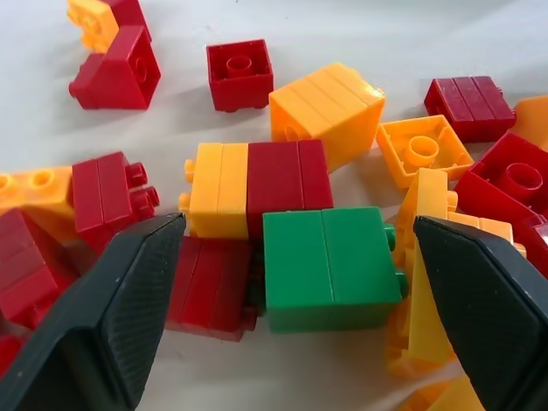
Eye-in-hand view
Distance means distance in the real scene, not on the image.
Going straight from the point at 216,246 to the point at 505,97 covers 7 inches.
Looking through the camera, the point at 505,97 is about 7 inches away.
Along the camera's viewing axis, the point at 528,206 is 5 inches out.
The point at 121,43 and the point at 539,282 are 8 inches apart.
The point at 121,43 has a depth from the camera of 7 inches.
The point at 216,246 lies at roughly 5 inches from the camera.
